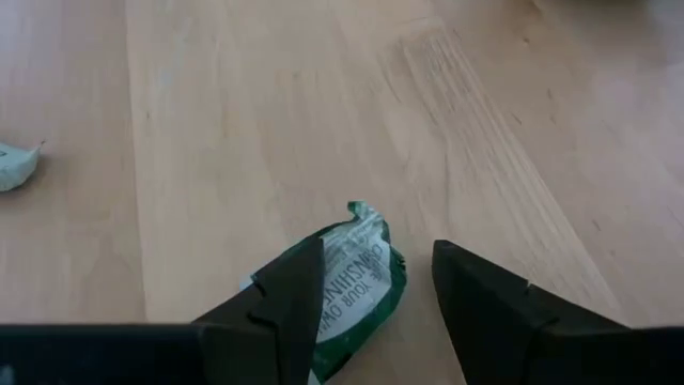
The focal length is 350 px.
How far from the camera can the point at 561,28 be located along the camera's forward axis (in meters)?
0.156

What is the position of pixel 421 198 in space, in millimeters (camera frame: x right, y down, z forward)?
(27, 1, 120)

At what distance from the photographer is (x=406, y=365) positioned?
9.8 centimetres

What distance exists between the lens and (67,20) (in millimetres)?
151

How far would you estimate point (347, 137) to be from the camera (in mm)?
129

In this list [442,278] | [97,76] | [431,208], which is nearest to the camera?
[442,278]

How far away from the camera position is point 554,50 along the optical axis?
15.1 centimetres

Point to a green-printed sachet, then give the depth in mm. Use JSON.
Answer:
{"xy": [358, 273], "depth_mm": 97}

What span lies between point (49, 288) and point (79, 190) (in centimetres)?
3.3

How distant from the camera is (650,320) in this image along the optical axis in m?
0.105

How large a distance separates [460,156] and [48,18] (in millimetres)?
186

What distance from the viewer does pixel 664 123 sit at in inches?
5.34

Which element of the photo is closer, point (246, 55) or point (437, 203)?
point (437, 203)

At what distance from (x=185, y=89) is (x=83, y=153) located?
0.142 feet

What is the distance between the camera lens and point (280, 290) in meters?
0.071

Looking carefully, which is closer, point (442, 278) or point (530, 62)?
point (442, 278)

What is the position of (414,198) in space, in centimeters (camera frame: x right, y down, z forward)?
(2.4, 0.1, 12.0)

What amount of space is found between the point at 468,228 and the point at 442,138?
0.118 ft
